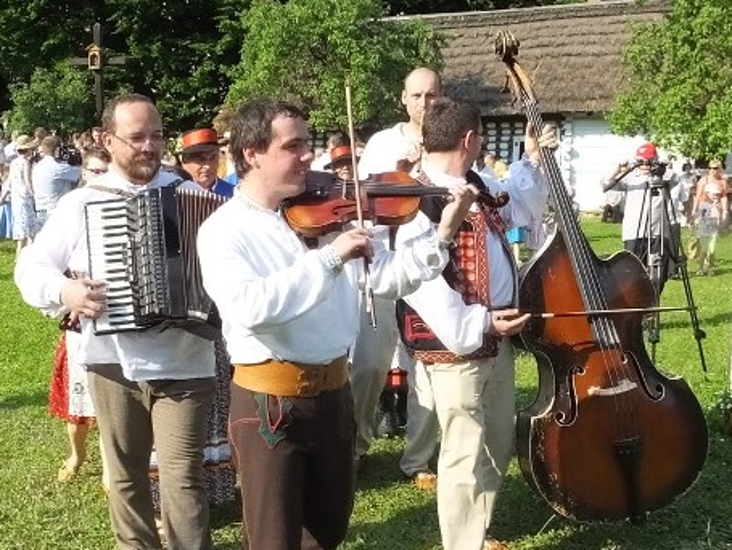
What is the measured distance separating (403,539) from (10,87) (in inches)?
1082

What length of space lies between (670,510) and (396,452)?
5.25 ft

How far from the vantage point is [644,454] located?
14.8 feet

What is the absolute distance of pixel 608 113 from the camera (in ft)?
81.7

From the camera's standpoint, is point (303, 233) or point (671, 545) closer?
point (303, 233)

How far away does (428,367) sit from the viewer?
4191 mm

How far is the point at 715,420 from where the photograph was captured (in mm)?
6181

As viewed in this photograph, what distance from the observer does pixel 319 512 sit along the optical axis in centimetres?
345

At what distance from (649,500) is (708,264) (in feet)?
35.5

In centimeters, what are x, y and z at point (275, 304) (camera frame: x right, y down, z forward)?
(-27, 9, 305)

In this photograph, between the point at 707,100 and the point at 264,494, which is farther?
the point at 707,100

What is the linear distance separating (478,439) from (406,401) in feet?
7.46

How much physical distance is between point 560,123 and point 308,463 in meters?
23.9

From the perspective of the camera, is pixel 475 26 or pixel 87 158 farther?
pixel 475 26

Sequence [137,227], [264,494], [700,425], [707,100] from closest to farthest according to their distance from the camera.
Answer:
[264,494] → [137,227] → [700,425] → [707,100]

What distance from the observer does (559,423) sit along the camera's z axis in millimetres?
4370

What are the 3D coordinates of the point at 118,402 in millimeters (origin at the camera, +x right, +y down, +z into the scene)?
(-1029, 530, 4181)

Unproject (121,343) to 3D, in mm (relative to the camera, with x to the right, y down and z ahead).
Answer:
(-968, 269, 3999)

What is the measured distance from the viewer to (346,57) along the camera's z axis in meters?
19.9

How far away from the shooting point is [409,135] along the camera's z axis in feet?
17.7

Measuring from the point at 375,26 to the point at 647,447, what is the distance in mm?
18026

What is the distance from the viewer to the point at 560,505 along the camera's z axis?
446 cm

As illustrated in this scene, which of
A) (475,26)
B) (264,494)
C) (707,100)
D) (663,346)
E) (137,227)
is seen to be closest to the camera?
(264,494)
